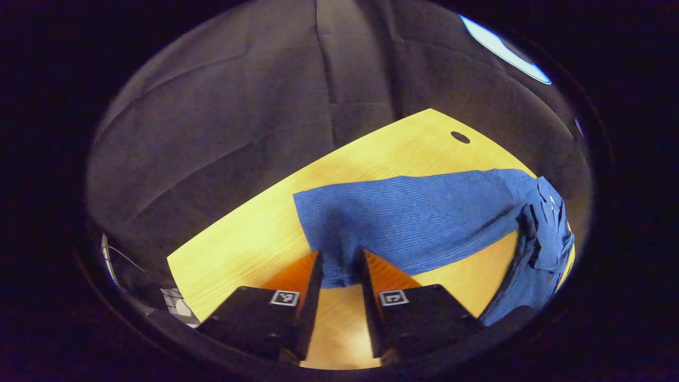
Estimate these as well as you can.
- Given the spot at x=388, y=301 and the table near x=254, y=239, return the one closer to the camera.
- Of the spot at x=388, y=301 and the table near x=254, y=239, the camera is closer to the spot at x=388, y=301.
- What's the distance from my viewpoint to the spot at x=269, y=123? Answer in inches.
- From where the picture was taken, the spot at x=269, y=123 is about 18.0 in away.
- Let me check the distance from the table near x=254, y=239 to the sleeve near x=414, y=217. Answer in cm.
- Between the table near x=254, y=239 and the sleeve near x=414, y=217, the distance is 18.3 cm.
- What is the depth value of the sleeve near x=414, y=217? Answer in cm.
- From the viewpoint of this photo, the sleeve near x=414, y=217 is 17.9 cm away.
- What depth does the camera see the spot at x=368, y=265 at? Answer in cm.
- In this image, the depth of the spot at x=368, y=265 is roughly 11.6 cm.
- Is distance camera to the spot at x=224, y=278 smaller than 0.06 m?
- No.
